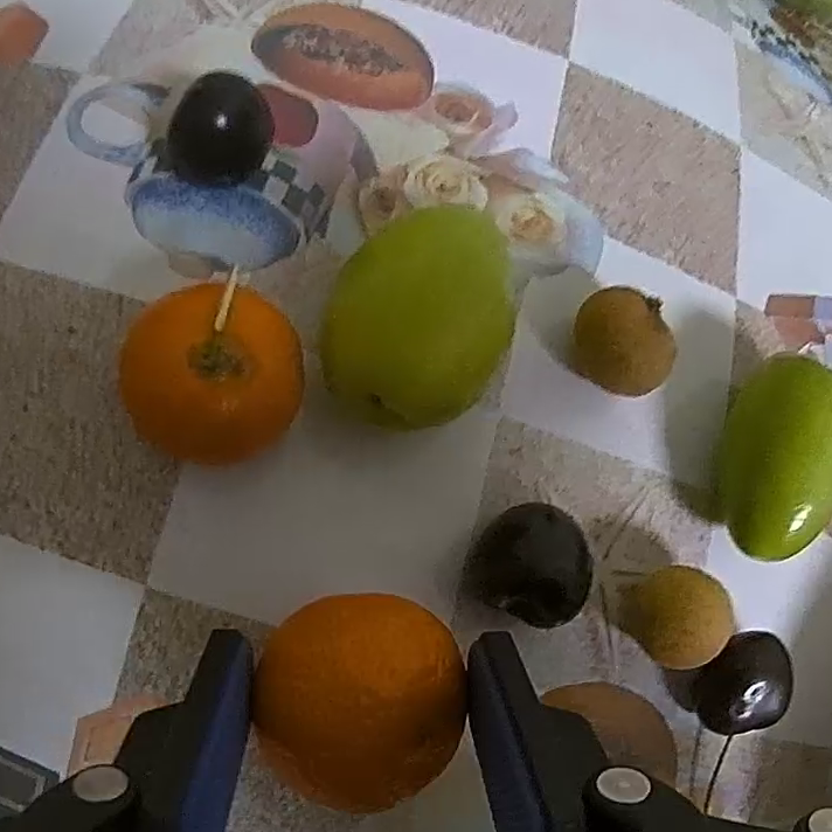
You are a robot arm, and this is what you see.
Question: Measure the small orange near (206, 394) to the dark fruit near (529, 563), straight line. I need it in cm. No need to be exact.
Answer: 7

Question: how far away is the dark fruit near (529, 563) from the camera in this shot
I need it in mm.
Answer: 141

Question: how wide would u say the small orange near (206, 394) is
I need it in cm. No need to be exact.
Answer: 3

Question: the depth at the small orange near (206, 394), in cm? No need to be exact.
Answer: 13

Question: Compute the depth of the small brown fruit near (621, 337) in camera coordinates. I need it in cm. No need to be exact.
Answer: 15

